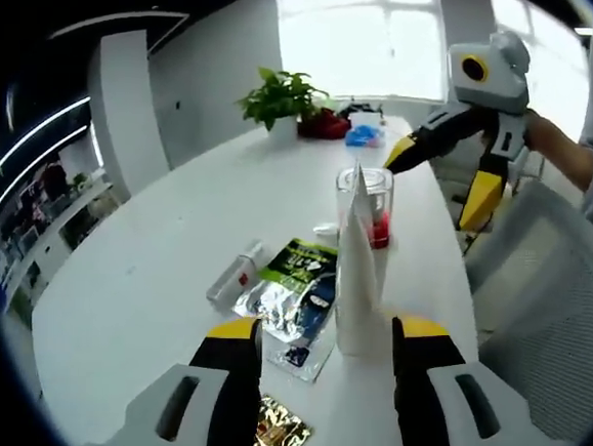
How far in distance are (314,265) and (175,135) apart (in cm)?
321.5

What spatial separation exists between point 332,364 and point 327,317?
0.06m

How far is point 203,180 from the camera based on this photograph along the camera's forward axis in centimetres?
71.1

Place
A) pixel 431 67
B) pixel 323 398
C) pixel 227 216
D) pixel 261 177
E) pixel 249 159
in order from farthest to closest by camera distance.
1. pixel 431 67
2. pixel 249 159
3. pixel 261 177
4. pixel 227 216
5. pixel 323 398

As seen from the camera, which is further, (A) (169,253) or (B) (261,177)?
(B) (261,177)

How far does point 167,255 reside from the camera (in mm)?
382

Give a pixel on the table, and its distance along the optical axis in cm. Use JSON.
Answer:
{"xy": [156, 282], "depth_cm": 32.2}

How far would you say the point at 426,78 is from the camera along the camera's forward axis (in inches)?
58.24

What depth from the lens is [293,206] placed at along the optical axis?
453 mm

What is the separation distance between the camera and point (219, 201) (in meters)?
0.54

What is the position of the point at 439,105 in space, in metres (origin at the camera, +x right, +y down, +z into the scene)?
(1.355, -1.173, 1.544)

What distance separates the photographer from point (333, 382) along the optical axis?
166mm

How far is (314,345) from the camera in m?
0.20

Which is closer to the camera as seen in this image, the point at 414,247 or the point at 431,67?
the point at 414,247

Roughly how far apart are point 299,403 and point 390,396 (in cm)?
8.7

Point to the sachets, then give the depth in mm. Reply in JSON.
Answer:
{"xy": [294, 292], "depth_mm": 265}

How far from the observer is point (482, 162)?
11.5 centimetres

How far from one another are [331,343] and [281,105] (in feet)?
2.74

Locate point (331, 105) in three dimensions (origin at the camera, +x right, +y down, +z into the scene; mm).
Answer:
(241, -888, 1451)
